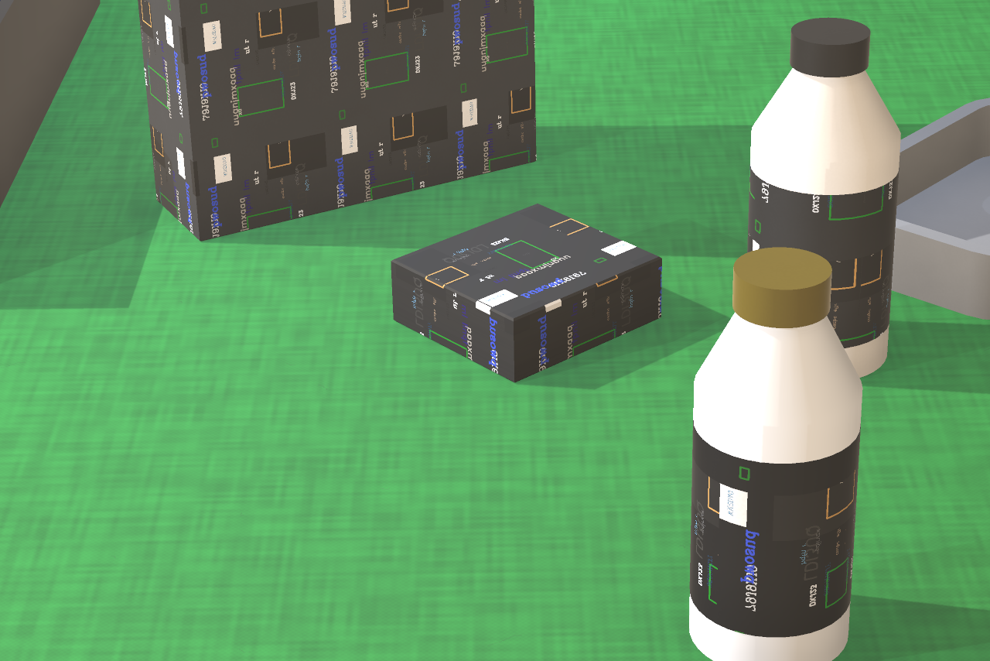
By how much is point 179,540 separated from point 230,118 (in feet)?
0.870

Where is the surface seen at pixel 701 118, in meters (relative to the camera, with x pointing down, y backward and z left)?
(-0.106, -1.180, -0.104)

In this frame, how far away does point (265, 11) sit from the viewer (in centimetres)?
103.1

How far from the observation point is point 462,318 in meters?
0.949

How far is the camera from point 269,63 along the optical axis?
1042 millimetres

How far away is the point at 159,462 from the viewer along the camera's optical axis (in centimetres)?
88.8

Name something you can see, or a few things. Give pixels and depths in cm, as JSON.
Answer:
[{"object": "box", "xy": [526, 291], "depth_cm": 94.5}]

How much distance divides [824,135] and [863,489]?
13.5 centimetres

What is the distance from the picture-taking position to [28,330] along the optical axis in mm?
988

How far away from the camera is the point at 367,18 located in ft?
3.469

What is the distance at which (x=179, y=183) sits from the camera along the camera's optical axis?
1.067 metres

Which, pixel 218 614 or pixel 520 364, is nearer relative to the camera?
pixel 218 614

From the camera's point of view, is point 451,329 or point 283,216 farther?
point 283,216

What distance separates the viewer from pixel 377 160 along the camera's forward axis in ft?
3.575

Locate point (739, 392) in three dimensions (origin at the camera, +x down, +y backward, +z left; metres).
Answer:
(0.019, -0.721, -0.075)

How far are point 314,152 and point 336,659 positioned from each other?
0.355 metres

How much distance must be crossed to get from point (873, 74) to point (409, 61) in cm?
28.0
